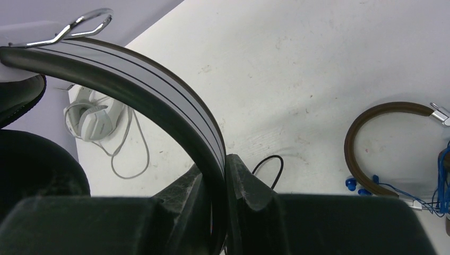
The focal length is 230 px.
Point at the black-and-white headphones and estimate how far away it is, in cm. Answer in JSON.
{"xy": [91, 119], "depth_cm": 63.2}
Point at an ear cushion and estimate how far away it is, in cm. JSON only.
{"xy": [41, 171], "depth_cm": 14.6}
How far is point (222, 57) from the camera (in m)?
0.532
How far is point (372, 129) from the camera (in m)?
0.377
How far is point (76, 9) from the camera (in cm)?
55.1
